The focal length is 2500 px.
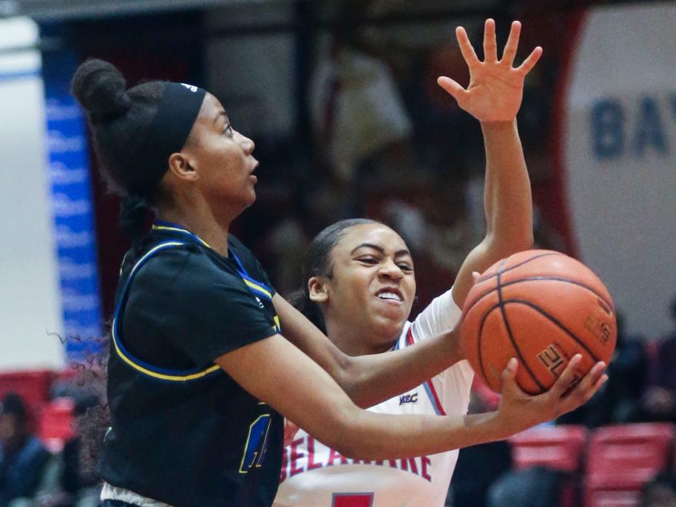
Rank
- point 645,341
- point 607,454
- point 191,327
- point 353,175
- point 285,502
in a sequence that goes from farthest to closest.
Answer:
point 353,175 > point 645,341 > point 607,454 > point 285,502 > point 191,327

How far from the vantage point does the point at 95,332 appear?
19.6m

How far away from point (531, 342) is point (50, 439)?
1109 centimetres

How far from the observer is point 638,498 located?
12241 mm

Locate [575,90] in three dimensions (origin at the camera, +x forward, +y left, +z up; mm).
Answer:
(19092, -1813, 1247)

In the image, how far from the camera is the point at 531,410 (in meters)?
4.76

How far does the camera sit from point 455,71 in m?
20.5

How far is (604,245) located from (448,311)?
13.0 meters

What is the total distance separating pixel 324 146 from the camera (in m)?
21.4

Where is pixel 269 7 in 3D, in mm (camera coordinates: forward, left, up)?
(21876, 603, 2149)

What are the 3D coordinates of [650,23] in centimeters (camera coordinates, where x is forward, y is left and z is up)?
(1867, -234, 172)

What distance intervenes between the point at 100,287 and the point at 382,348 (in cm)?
1436

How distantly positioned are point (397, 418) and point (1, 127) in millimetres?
16544

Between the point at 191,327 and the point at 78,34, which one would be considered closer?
the point at 191,327

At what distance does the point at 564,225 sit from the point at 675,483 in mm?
7782

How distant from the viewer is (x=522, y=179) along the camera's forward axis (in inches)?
231

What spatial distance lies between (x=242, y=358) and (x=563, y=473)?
7778 millimetres

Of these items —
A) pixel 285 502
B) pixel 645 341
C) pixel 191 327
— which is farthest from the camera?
pixel 645 341

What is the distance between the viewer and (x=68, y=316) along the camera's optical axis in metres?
20.0

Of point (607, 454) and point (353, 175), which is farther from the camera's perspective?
point (353, 175)

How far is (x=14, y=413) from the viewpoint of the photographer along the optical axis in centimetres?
1503

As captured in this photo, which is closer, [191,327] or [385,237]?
[191,327]

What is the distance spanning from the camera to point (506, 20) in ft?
65.7
